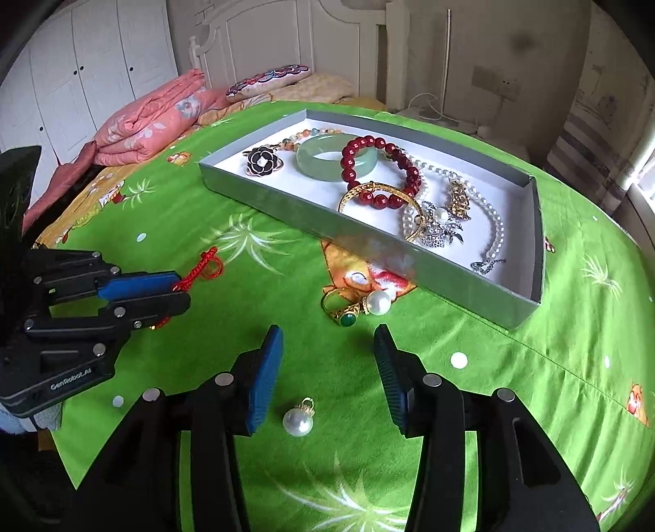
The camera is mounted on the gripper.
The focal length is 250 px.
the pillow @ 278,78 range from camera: 0.75m.
